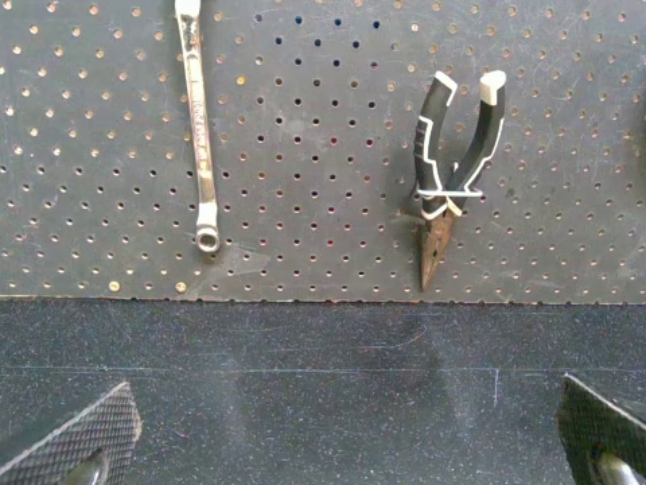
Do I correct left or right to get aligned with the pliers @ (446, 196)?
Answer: The pliers @ (446, 196) is positioned to the gripper's right.
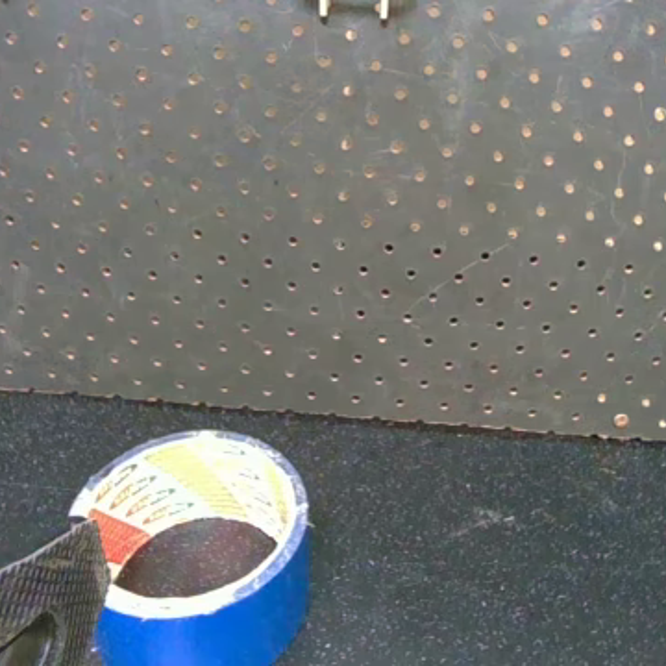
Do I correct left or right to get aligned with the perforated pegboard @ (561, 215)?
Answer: The perforated pegboard @ (561, 215) is positioned to the gripper's right.
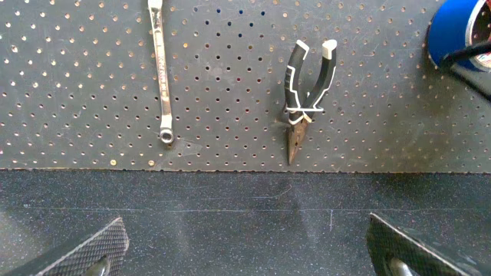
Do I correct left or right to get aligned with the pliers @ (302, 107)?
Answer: The pliers @ (302, 107) is positioned to the gripper's right.
